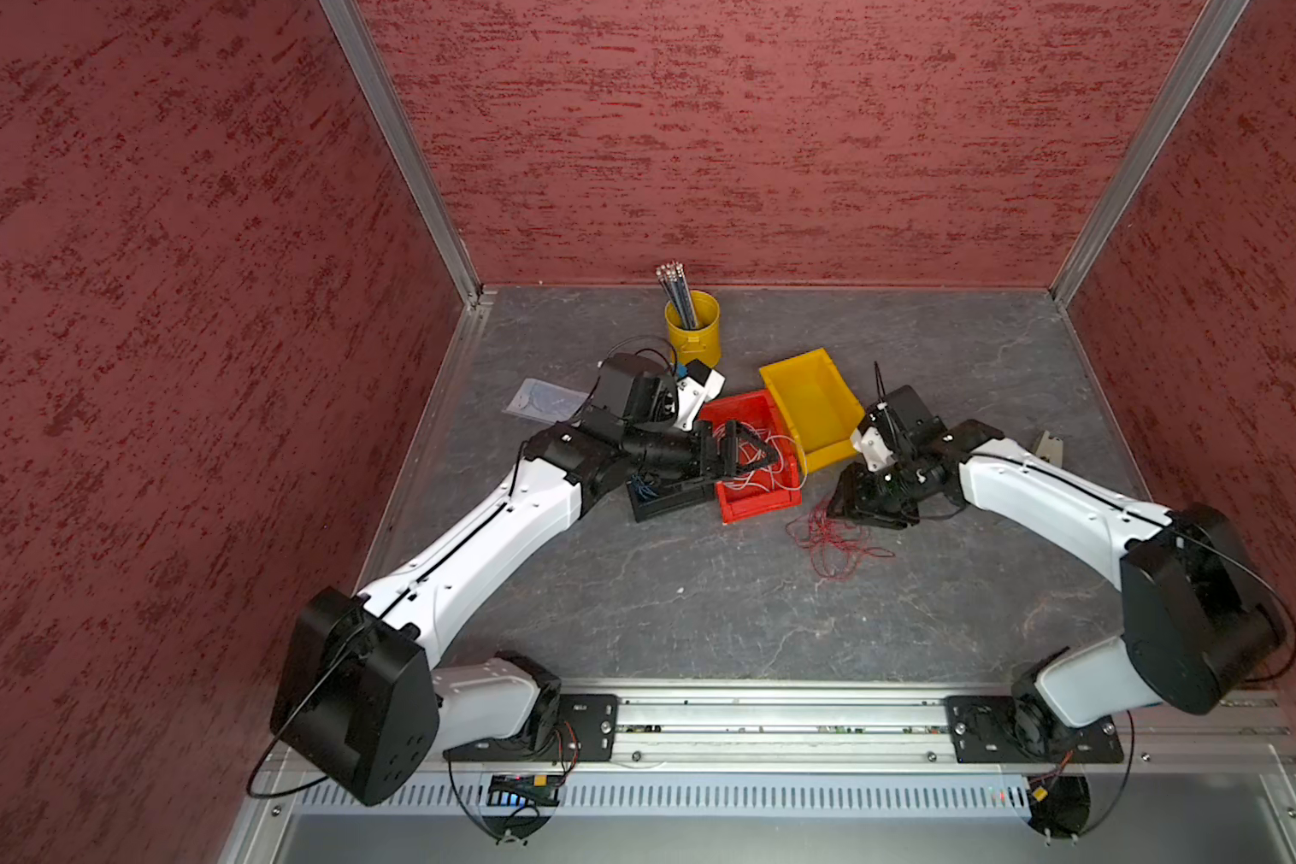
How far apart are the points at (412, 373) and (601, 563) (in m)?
0.477
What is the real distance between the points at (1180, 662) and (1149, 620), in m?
0.032
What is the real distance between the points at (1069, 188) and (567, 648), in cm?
109.2
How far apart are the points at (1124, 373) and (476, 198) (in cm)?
119.0
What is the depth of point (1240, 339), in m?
0.829
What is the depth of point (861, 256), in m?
1.209
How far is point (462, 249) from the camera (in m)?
1.182
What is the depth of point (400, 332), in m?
1.025
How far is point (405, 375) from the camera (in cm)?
104.6
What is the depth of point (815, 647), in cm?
82.0
